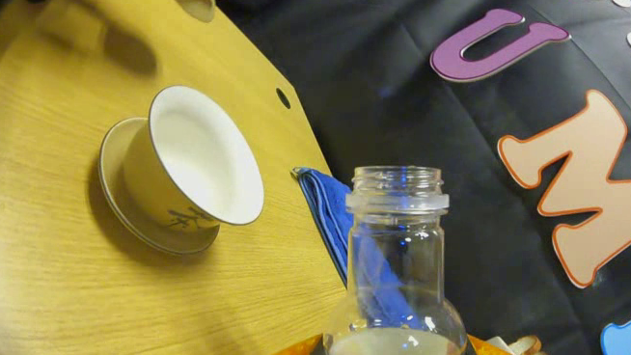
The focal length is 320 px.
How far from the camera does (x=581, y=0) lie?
0.583 meters

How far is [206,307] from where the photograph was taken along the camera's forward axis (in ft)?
0.542

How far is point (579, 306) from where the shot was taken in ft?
1.223

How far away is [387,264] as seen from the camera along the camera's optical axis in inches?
4.13

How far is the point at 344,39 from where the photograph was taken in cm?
84.7

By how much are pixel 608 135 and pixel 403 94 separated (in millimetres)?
493

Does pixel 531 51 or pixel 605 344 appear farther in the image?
pixel 531 51

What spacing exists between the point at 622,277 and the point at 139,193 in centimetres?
72.5

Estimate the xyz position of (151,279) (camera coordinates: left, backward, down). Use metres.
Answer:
(0.093, -0.144, 0.057)

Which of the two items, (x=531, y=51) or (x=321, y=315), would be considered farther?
(x=531, y=51)

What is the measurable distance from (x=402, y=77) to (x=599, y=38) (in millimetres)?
615

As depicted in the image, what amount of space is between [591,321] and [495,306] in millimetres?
214

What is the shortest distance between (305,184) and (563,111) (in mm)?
571

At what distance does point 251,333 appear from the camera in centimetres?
18.0

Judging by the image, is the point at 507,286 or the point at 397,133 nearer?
the point at 507,286

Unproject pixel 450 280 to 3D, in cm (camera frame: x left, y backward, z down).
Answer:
(-24.8, -51.6, 22.2)

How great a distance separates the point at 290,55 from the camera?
91.1 centimetres

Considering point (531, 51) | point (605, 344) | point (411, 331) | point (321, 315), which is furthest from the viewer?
point (531, 51)

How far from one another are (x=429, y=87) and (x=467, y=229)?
391 mm

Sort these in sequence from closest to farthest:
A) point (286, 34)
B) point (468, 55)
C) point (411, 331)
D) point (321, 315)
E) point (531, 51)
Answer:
point (411, 331) < point (321, 315) < point (531, 51) < point (468, 55) < point (286, 34)

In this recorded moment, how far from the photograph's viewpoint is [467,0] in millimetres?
755

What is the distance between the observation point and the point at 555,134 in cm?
49.2

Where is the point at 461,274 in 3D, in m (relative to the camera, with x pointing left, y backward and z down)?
(-0.268, -0.507, 0.208)
